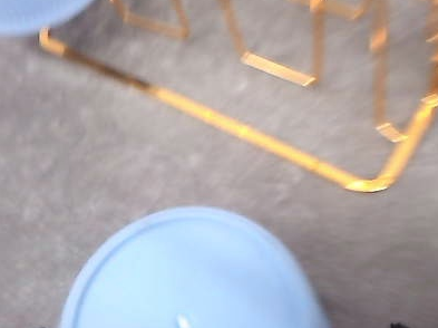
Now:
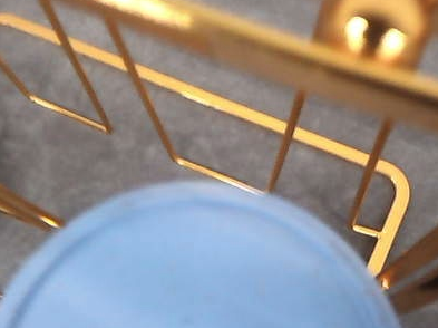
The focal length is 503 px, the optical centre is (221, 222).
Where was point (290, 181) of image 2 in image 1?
[381, 12]
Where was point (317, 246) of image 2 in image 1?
moved
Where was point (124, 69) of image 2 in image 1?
out of view
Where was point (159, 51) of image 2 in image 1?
out of view
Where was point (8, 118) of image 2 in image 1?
out of view
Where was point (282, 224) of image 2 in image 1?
moved
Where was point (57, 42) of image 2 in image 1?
out of view
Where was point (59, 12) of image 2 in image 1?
out of view
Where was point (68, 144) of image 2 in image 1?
out of view
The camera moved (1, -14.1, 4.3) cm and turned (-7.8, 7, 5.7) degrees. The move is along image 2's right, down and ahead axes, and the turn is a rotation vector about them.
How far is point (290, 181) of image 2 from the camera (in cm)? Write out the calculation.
In image 1: (381, 12)
Lens distortion: small
Corrected for the turn = (381, 12) rotated by (7.8, -7, -5.7) degrees = (299, -79)
Disparity in y = -79 - 181 = -260 px
Pixels from centre = -79 - 222 = -301 px
Depth = (focal length * move down - pixels from centre * move ahead) / disparity = (503 * (-14.1) - (-301) * 4.3) / (-260) = (-7092.3 - (-1294.3)) / (-260) = -5798 / (-260) = 22.3 cm
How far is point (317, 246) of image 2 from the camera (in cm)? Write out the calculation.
In image 1: it moved, so can't triangulate
Depth by eye: about 8.2 cm
